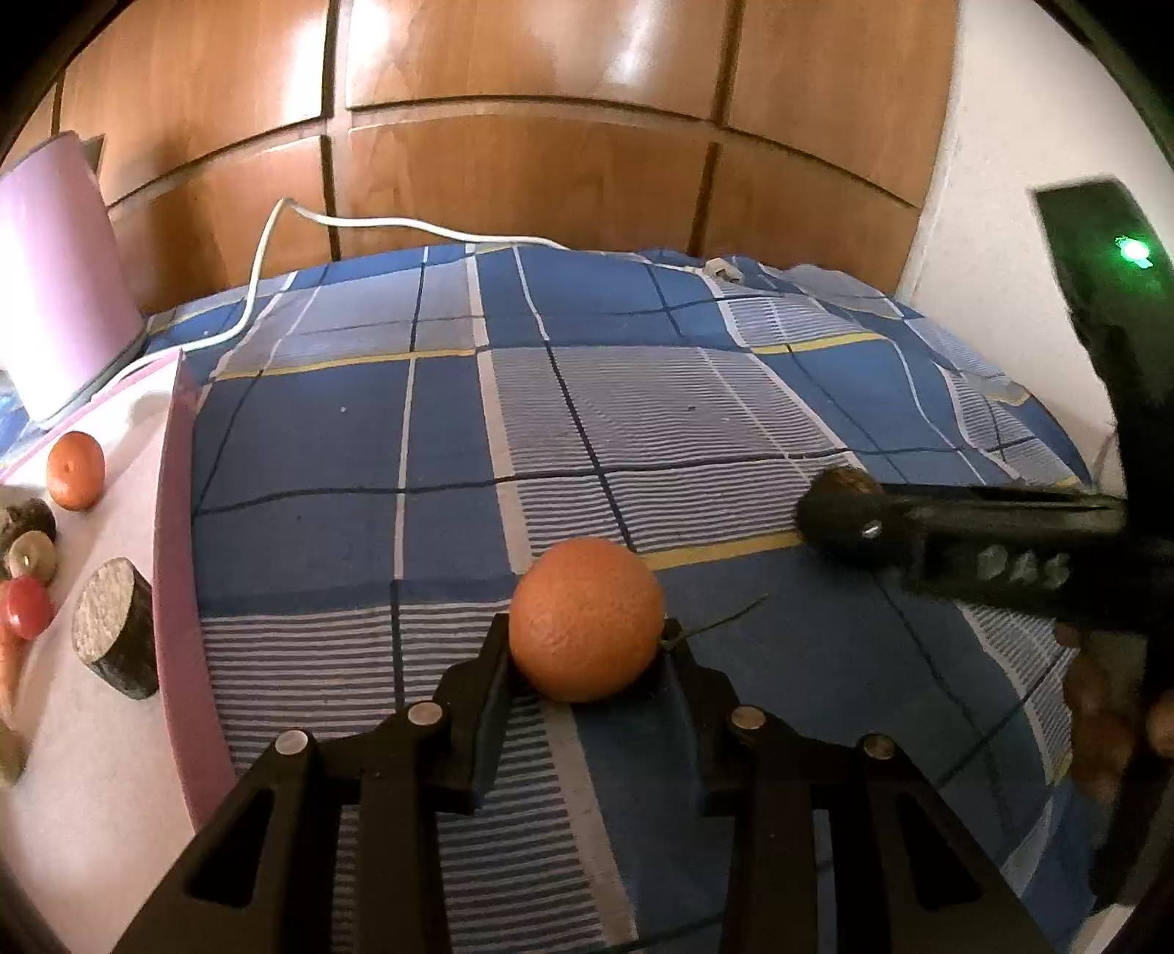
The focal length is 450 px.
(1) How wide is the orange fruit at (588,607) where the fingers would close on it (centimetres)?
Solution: around 3.5 cm
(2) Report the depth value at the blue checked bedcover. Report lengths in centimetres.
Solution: around 18.8 cm
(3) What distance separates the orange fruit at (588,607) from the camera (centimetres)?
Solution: around 9.4 cm
